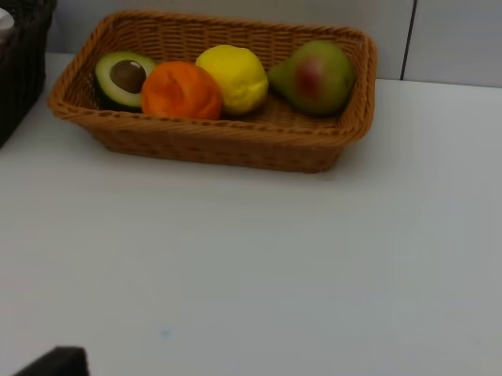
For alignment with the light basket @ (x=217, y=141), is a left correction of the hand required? yes
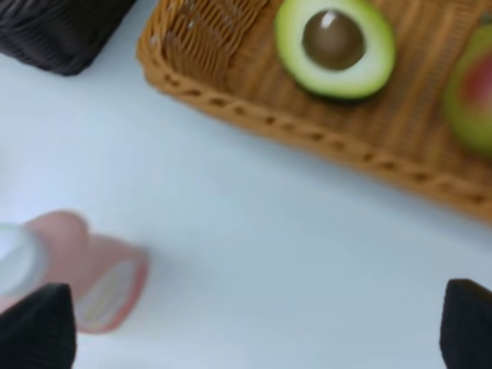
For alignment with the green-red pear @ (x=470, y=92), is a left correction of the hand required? no
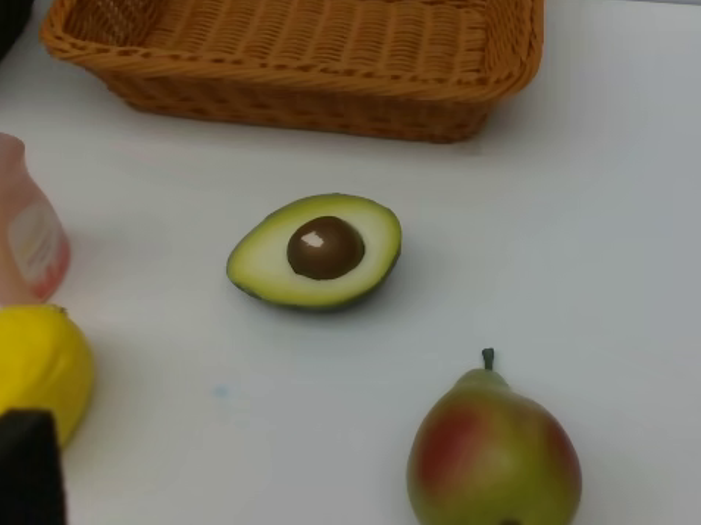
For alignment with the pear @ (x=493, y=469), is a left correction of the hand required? no
